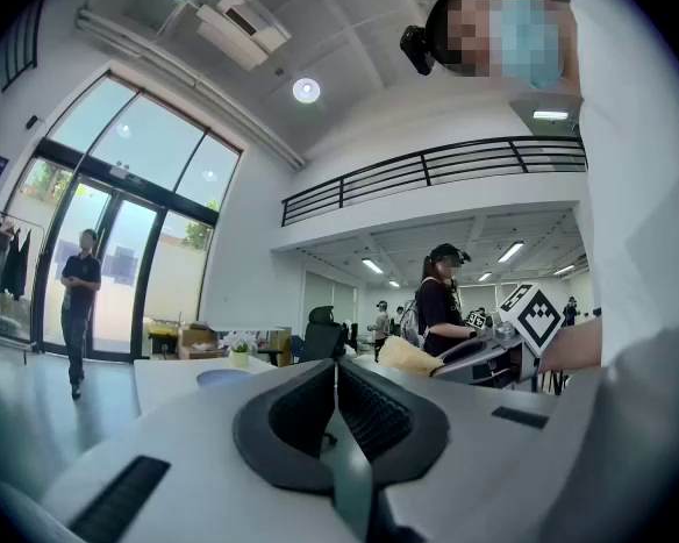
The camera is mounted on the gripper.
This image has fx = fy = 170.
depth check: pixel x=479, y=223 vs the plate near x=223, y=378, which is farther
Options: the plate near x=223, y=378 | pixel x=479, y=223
pixel x=479, y=223
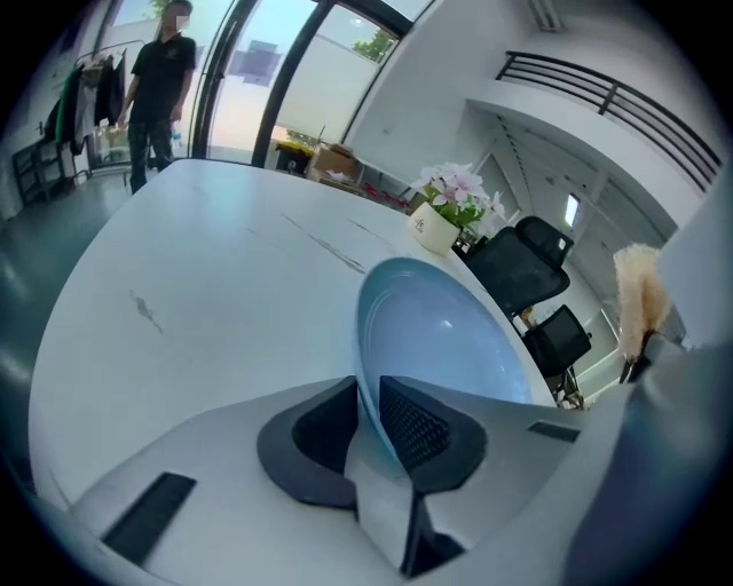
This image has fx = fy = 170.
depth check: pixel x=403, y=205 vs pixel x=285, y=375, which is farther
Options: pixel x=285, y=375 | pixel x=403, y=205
pixel x=403, y=205
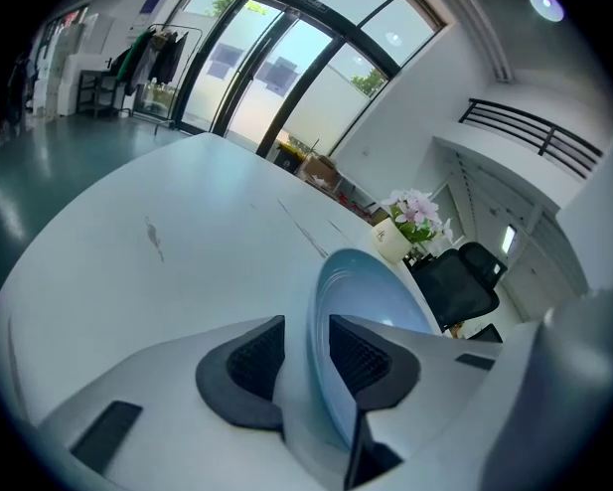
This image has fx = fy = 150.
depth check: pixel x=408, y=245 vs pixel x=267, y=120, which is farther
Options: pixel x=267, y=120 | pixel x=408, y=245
pixel x=267, y=120
